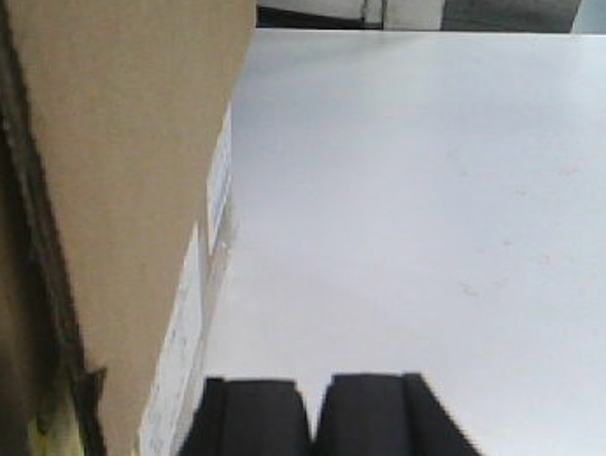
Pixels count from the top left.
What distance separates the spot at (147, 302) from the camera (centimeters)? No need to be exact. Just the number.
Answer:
20
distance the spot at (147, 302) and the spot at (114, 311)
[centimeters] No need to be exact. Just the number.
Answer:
3
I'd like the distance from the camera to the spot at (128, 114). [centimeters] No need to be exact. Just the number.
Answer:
18
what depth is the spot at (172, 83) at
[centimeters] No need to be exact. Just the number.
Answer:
22
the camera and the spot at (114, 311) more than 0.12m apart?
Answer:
Yes
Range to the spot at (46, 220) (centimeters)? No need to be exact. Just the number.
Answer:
13
